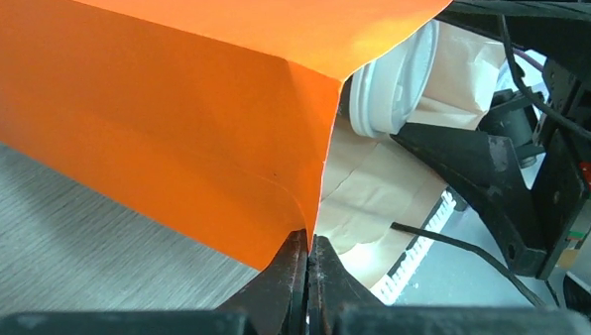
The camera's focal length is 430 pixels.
Query: Tell me the distance between the camera and the bag near (142, 95).
[A] 83 centimeters [B] 27 centimeters [C] 15 centimeters [D] 47 centimeters
Result: C
Query: For this photo, is point (407, 77) or point (270, 243) closer to the camera?
[A] point (407, 77) [B] point (270, 243)
Result: B
Query: Please identify which of point (187, 68) and point (75, 42) is nearest the camera.
[A] point (75, 42) [B] point (187, 68)
Result: B
Query: camera to point (88, 87) distance pls
[A] 4 centimeters [B] 2 centimeters [C] 8 centimeters [D] 17 centimeters
Result: D
Query: How far do you reckon the bag near (142, 95) is from point (88, 87)?
[A] 2 centimeters [B] 3 centimeters
Result: B
